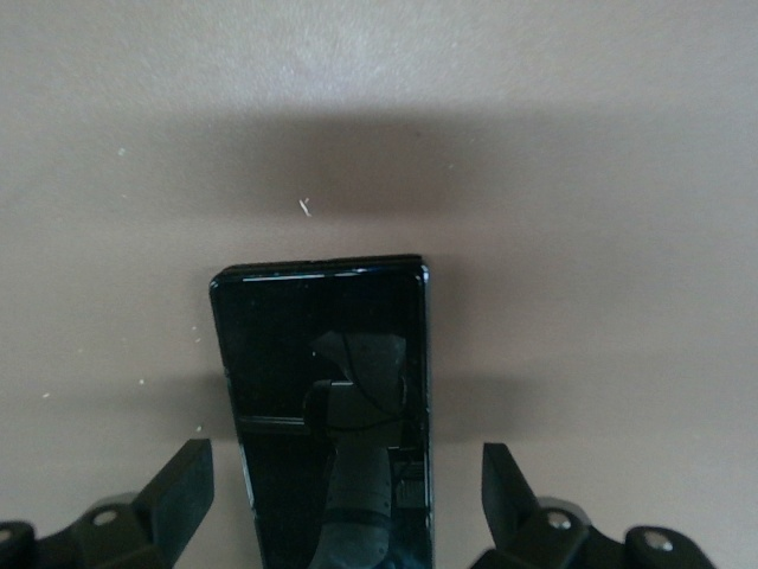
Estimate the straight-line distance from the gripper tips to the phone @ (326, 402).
That's about 0.9in.
